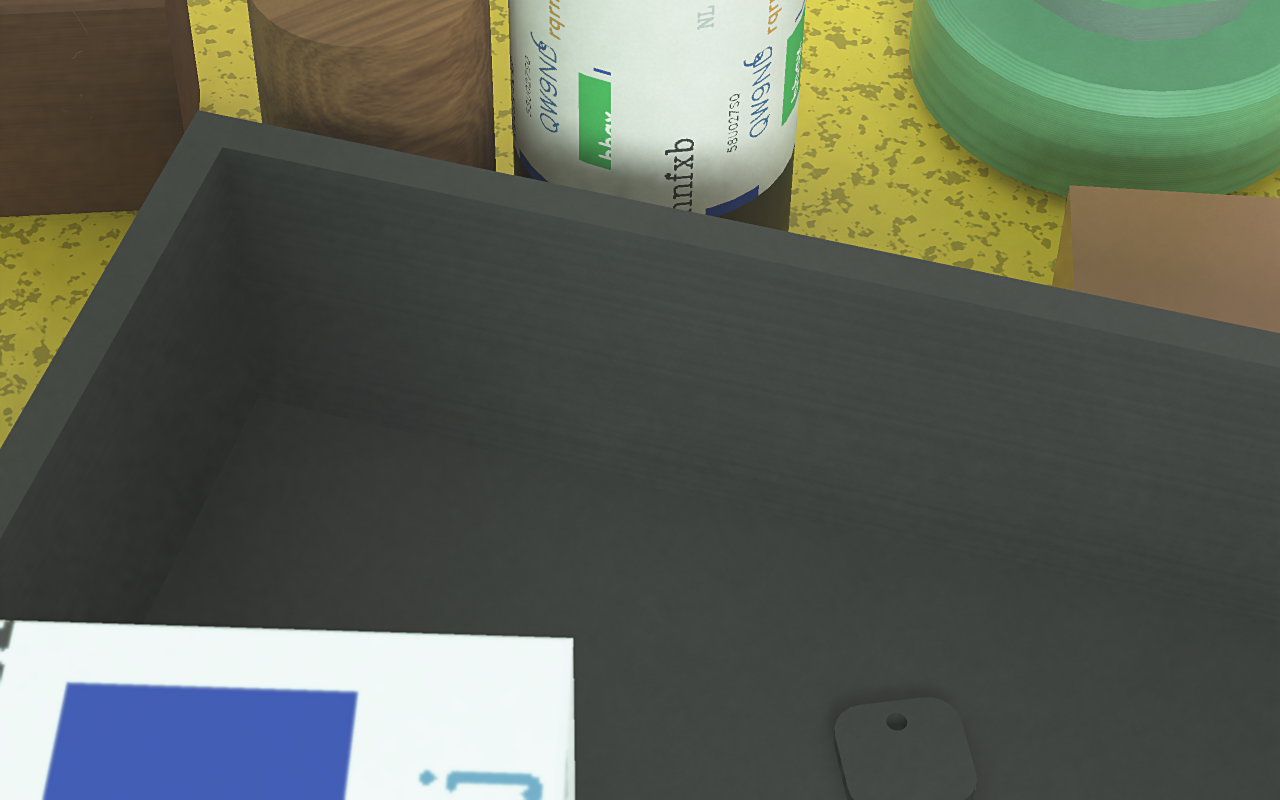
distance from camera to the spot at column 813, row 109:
0.641 m
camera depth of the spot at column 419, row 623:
0.535 m
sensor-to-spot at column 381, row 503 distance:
0.555 m
